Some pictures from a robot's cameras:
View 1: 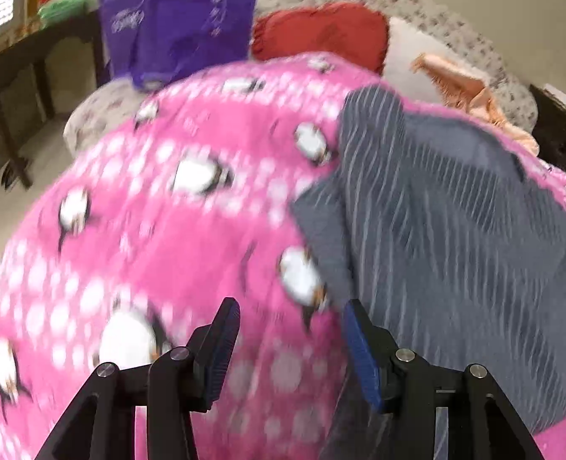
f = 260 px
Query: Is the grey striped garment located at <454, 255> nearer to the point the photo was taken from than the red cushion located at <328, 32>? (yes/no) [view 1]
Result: Yes
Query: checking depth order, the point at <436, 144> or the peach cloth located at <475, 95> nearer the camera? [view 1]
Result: The point at <436, 144>
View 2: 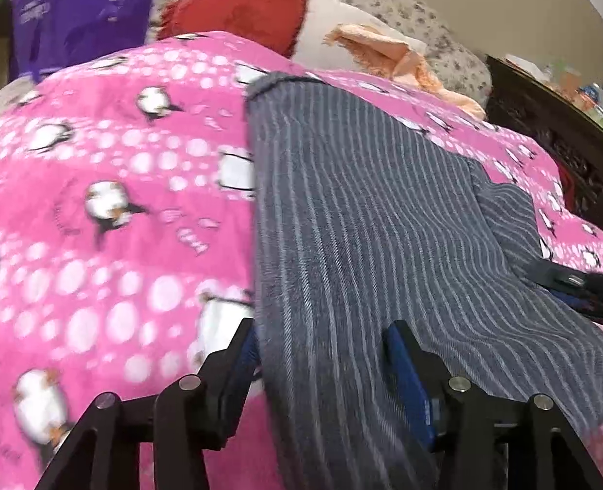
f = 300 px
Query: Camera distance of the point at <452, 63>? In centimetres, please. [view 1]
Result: About 49.7 cm
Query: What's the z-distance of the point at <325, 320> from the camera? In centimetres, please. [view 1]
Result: About 15.0 cm
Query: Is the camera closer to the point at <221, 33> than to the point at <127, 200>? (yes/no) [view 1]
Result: No
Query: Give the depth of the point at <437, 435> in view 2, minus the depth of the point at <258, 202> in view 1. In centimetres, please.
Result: -12.9 cm
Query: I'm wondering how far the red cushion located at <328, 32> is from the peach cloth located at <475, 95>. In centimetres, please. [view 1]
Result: About 45.1 cm
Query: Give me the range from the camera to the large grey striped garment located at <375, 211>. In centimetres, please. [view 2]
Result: About 16.6 cm
